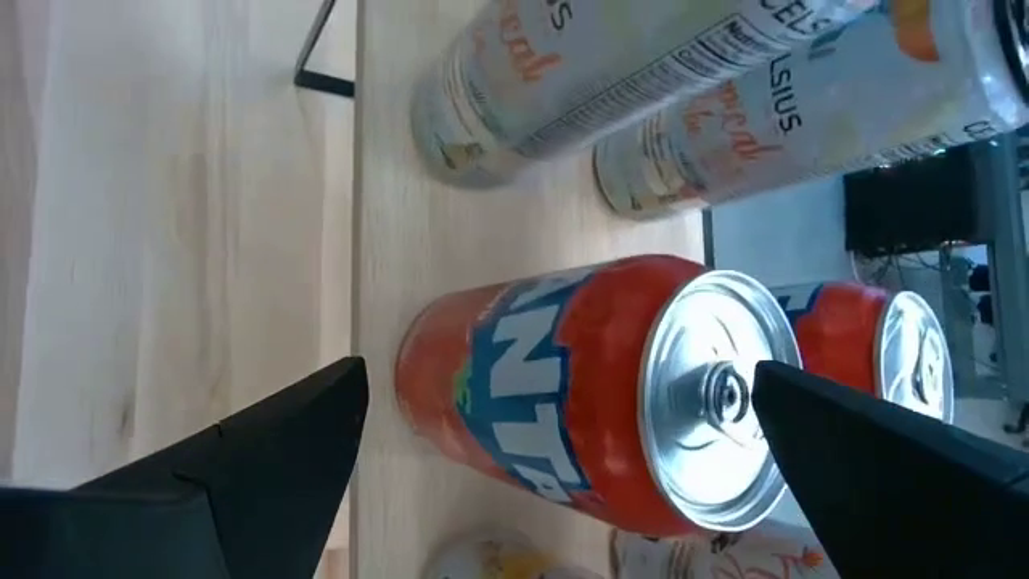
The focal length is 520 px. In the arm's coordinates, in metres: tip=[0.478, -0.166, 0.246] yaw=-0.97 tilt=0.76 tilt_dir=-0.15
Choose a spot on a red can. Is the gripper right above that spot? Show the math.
Red can: at (619, 404)
Spot straight below the gripper: (575, 377)
Error right in the image ≈ 0.002 m
Error up in the image ≈ -0.005 m
Image right, in the arm's axes = (cos(yaw), sin(yaw)) = (cos(-0.97), sin(-0.97)) = (0.565, -0.825)
Image up, in the arm's axes = (-sin(yaw), cos(yaw)) = (0.825, 0.565)
Move = error right × image right + error up × image up = 0.002 × (0.565, -0.825) + (-0.005) × (0.825, 0.565) = (-0.003, -0.004) m
Target = tip + move = (0.478, -0.166) + (-0.003, -0.004) = (0.475, -0.170) m
Distance to move = √((-0.003)² + (-0.004)²) = 0.005 m
Lined up (within 0.02 m)? 0.005 < 0.02, so yes
